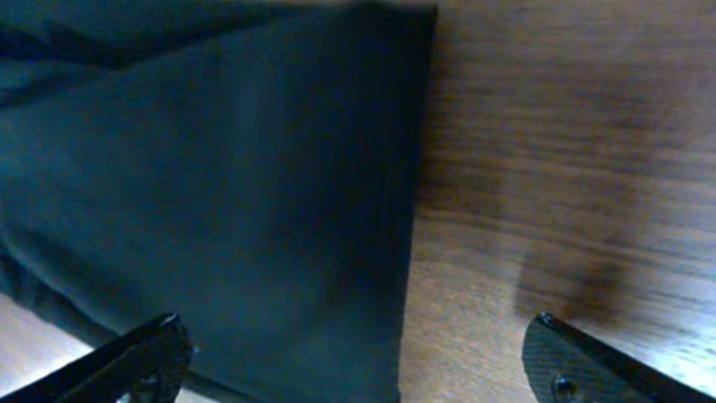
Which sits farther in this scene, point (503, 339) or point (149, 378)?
point (503, 339)

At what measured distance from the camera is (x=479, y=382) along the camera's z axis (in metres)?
0.119

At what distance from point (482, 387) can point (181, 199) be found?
0.143m

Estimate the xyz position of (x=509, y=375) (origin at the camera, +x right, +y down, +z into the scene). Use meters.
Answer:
(0.047, 0.054, 0.113)

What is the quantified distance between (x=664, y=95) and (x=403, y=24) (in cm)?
6.5

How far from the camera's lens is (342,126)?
0.387ft

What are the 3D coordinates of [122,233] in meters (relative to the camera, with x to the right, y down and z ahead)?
(-0.129, 0.017, 0.197)

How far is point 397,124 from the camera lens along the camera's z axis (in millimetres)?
111

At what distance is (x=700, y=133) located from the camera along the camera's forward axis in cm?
7.9

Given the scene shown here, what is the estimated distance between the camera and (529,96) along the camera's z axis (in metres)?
0.094

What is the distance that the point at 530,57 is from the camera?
9.2 cm

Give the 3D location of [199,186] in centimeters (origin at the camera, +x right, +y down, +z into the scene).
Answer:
(-6.8, -0.7, 15.7)

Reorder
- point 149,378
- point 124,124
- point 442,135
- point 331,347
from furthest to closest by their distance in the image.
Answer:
point 124,124 > point 331,347 > point 442,135 > point 149,378

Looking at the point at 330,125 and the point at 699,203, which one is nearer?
the point at 699,203

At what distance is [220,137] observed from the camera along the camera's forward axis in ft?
0.469

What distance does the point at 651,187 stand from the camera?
0.085 metres

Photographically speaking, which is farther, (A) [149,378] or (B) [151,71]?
(B) [151,71]

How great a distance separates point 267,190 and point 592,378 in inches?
4.39

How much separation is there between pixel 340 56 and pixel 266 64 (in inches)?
1.12

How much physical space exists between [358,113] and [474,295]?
6.7cm

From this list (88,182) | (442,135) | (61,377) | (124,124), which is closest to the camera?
(61,377)

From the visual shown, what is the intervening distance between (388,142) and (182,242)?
11.6 cm

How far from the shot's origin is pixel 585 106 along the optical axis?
88 millimetres
